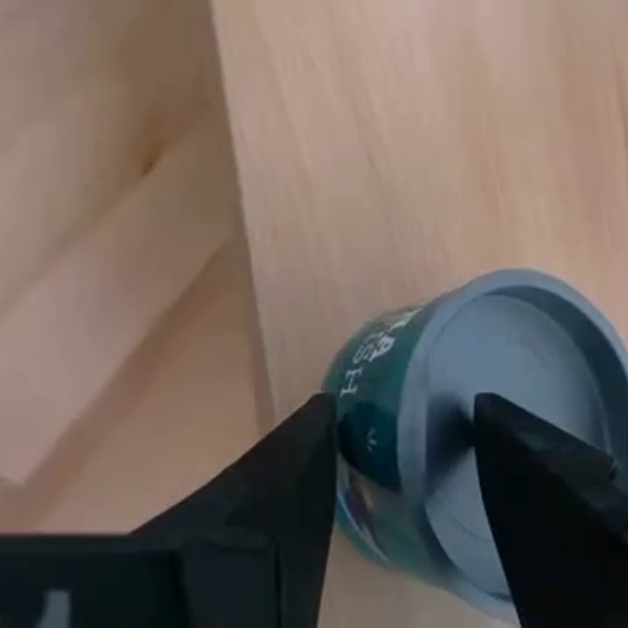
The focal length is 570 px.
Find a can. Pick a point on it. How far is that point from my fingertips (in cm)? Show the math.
Where the fingertips would meet: at (412, 415), depth ≈ 10.9 cm
Can: at (511, 337), depth ≈ 11.2 cm
Ahead = object depth − fingertip depth = 11.2 − 10.9 = 0.3 cm
Right of the fingertips ≈ 2.0 cm
Down from the fingertips ≈ -1.5 cm
Total distance = √(ahead² + right² + down²) = √(0.3² + 2.0² + (-1.5)²) = 2.5 cm
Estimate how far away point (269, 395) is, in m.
0.116
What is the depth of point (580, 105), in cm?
17.9
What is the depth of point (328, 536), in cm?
9.0
